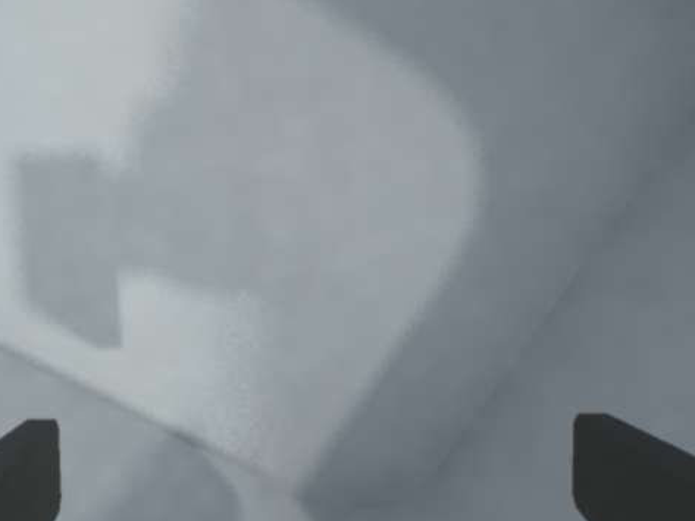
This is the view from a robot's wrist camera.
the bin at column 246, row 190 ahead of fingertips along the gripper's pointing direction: 2.5 inches
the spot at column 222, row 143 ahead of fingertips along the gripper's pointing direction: 2.4 inches
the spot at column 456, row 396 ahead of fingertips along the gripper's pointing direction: 3.1 inches
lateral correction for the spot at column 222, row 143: 0.7 inches left
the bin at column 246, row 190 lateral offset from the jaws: 0.5 inches left
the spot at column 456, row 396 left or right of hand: right
